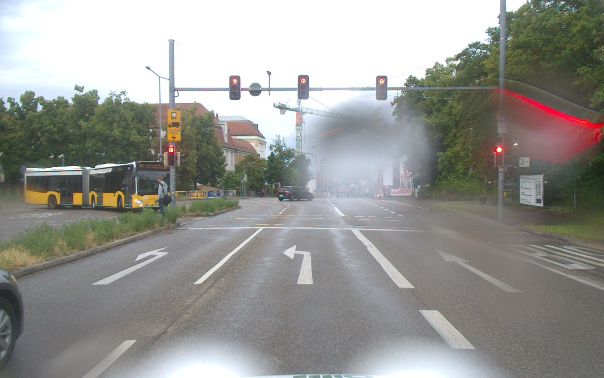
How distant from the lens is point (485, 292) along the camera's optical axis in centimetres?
749

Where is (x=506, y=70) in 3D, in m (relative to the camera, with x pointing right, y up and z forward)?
(9.68, 5.34, 24.71)

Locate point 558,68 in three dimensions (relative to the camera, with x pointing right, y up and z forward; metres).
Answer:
(12.39, 5.47, 24.97)

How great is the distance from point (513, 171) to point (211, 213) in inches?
817

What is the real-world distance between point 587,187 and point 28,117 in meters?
73.6

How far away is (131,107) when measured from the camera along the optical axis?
7481 cm

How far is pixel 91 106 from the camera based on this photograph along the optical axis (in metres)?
74.2

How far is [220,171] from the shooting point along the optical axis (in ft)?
248

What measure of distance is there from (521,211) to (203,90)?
18245mm

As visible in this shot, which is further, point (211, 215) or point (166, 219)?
point (211, 215)

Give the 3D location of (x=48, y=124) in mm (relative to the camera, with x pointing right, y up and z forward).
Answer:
(-32710, 7367, 64196)

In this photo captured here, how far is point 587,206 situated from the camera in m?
23.9

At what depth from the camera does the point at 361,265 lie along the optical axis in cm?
992

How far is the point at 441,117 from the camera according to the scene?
53.6m

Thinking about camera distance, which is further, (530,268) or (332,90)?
(332,90)

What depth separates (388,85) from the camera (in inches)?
900

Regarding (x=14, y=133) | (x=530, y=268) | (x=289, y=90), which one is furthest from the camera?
(x=14, y=133)

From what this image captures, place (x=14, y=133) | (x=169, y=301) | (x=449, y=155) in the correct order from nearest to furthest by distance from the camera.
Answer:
(x=169, y=301) → (x=449, y=155) → (x=14, y=133)

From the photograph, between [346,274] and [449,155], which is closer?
[346,274]

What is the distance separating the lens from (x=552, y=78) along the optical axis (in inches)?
947

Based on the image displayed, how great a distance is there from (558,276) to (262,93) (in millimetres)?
16664

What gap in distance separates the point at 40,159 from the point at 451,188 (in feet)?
189

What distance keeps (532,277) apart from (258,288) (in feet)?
16.0
